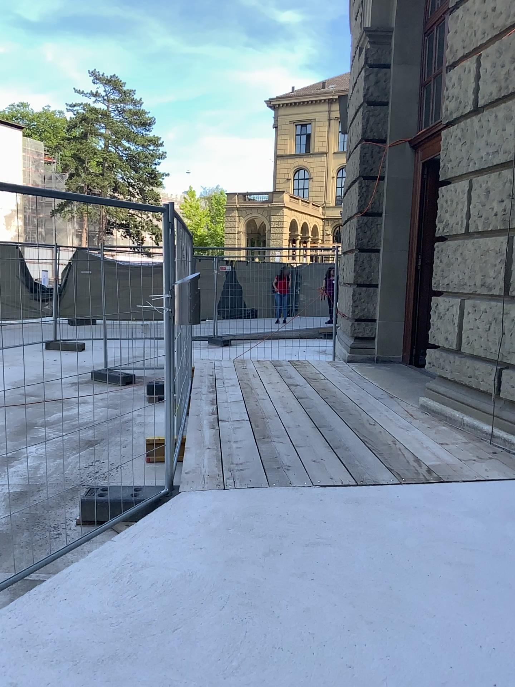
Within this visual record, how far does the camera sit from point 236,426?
4.85m

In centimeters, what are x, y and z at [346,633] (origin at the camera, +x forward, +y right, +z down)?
(222, 35, 115)

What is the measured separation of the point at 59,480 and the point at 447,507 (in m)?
2.74

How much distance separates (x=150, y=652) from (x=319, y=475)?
6.16ft

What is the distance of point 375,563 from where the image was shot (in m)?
2.69

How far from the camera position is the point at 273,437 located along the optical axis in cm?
455

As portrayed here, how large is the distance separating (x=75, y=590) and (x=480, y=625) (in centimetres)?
170

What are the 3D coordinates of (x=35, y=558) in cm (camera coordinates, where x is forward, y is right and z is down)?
(322, -125, 125)

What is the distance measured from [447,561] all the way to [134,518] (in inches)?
70.0

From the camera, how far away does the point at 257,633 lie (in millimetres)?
2217

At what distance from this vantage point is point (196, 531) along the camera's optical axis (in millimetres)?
2982

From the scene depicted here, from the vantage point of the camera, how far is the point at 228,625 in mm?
2262

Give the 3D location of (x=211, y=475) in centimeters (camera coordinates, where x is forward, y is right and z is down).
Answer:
(382, -30, 93)

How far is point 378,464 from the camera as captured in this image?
3.98 metres

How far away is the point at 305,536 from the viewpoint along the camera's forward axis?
9.61 feet

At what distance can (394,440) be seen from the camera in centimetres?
446
